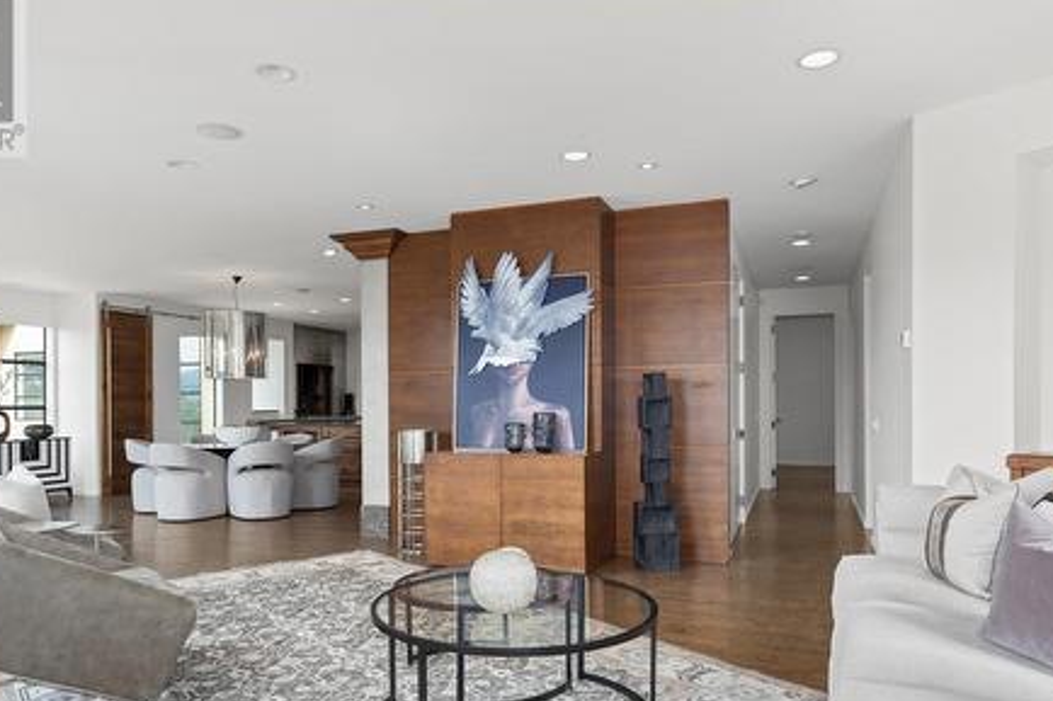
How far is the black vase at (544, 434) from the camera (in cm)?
532.8
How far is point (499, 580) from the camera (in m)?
2.648
